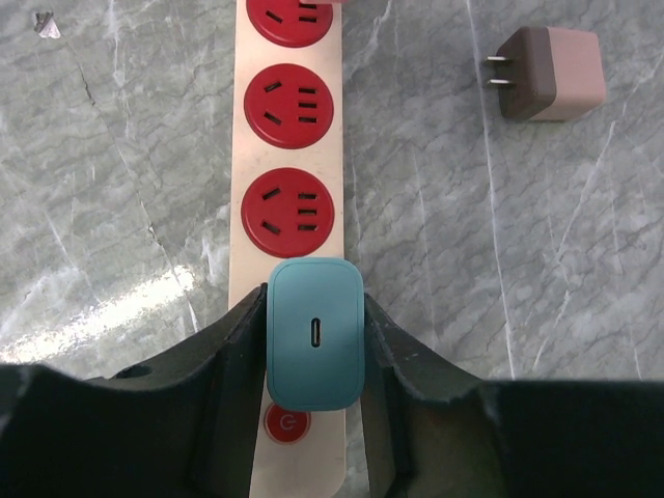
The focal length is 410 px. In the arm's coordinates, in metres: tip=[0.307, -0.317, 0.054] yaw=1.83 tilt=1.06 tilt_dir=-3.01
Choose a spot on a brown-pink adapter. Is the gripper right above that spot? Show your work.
Brown-pink adapter: at (548, 73)
Spot straight below the gripper: (314, 299)
Error right in the picture ≈ 0.116 m
Error up in the picture ≈ 0.112 m
Picture right, in the arm's axes = (cos(yaw), sin(yaw)) = (cos(1.83), sin(1.83)) = (-0.256, 0.967)
Picture up, in the arm's axes = (-sin(yaw), cos(yaw)) = (-0.967, -0.256)
Move = error right × picture right + error up × picture up = 0.116 × (-0.256, 0.967) + 0.112 × (-0.967, -0.256) = (-0.138, 0.084) m
New position = tip + move = (0.307, -0.317) + (-0.138, 0.084) = (0.169, -0.233) m
Distance to move = √((-0.138)² + 0.084²) = 0.162 m
Lined up (within 0.02 m)? 0.162 ≥ 0.02, so no
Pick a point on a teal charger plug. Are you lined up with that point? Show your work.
Teal charger plug: at (314, 335)
Spot straight below the gripper: (314, 299)
Error right in the picture ≈ -0.004 m
Error up in the picture ≈ -0.011 m
Picture right, in the arm's axes = (cos(yaw), sin(yaw)) = (cos(1.83), sin(1.83)) = (-0.256, 0.967)
Picture up, in the arm's axes = (-sin(yaw), cos(yaw)) = (-0.967, -0.256)
Move = error right × picture right + error up × picture up = -0.004 × (-0.256, 0.967) + (-0.011) × (-0.967, -0.256) = (0.012, -0.001) m
New position = tip + move = (0.307, -0.317) + (0.012, -0.001) = (0.319, -0.318) m
Distance to move = √(0.012² + (-0.001)²) = 0.012 m
Lined up (within 0.02 m)? 0.012 < 0.02, so yes
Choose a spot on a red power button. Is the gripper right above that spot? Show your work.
Red power button: at (286, 421)
Spot straight below the gripper: (314, 299)
Error right in the picture ≈ -0.008 m
Error up in the picture ≈ -0.045 m
Picture right, in the arm's axes = (cos(yaw), sin(yaw)) = (cos(1.83), sin(1.83)) = (-0.256, 0.967)
Picture up, in the arm's axes = (-sin(yaw), cos(yaw)) = (-0.967, -0.256)
Move = error right × picture right + error up × picture up = -0.008 × (-0.256, 0.967) + (-0.045) × (-0.967, -0.256) = (0.046, 0.004) m
New position = tip + move = (0.307, -0.317) + (0.046, 0.004) = (0.353, -0.313) m
Distance to move = √(0.046² + 0.004²) = 0.046 m
Lined up (within 0.02 m)? 0.046 ≥ 0.02, so no
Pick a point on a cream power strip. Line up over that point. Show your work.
Cream power strip: at (241, 157)
Spot straight below the gripper: (314, 299)
Error right in the picture ≈ -0.028 m
Error up in the picture ≈ 0.057 m
Picture right, in the arm's axes = (cos(yaw), sin(yaw)) = (cos(1.83), sin(1.83)) = (-0.256, 0.967)
Picture up, in the arm's axes = (-sin(yaw), cos(yaw)) = (-0.967, -0.256)
Move = error right × picture right + error up × picture up = -0.028 × (-0.256, 0.967) + 0.057 × (-0.967, -0.256) = (-0.048, -0.042) m
New position = tip + move = (0.307, -0.317) + (-0.048, -0.042) = (0.259, -0.359) m
Distance to move = √((-0.048)² + (-0.042)²) = 0.064 m
Already lined up (within 0.02 m)? 0.064 ≥ 0.02, so no
